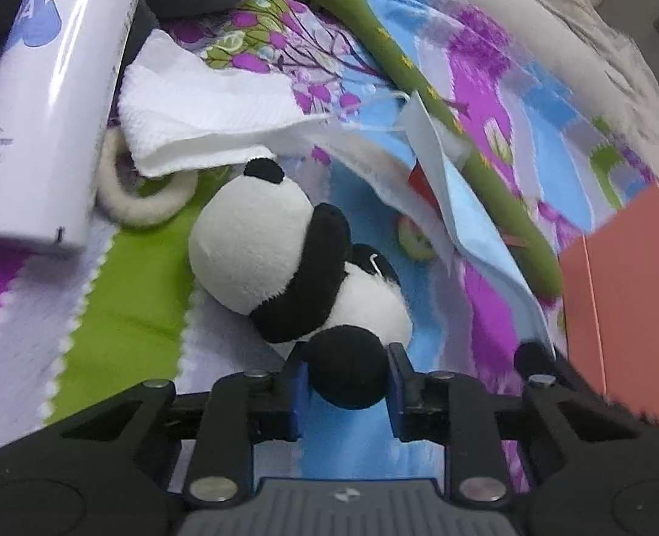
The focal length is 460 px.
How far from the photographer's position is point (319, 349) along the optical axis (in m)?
0.133

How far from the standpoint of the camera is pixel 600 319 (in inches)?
11.97

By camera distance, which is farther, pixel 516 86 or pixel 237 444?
pixel 516 86

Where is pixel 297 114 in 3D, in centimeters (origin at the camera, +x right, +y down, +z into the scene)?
(-2.1, -9.8, 28.1)

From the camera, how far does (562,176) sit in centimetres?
46.8

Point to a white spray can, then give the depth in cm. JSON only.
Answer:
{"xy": [64, 66], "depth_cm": 15.1}

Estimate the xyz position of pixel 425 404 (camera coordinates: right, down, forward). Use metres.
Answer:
(0.022, 0.032, 0.102)

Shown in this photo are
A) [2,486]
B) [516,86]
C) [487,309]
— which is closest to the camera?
[2,486]

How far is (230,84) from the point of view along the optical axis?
276 millimetres

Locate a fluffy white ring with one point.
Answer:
[138, 194]

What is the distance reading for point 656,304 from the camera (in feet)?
0.836

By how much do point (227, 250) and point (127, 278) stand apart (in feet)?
0.211

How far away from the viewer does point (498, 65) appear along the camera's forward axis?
1.599ft

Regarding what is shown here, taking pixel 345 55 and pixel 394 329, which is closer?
pixel 394 329

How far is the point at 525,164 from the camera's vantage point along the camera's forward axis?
432 mm

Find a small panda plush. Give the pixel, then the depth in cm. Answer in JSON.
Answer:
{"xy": [284, 255], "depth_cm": 16.0}

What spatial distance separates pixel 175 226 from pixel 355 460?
0.143m

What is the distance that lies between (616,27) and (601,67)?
5.095ft

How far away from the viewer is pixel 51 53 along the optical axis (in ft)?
0.479

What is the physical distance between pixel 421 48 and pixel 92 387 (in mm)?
449

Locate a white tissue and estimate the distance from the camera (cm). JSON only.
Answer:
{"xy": [205, 114], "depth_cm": 24.1}
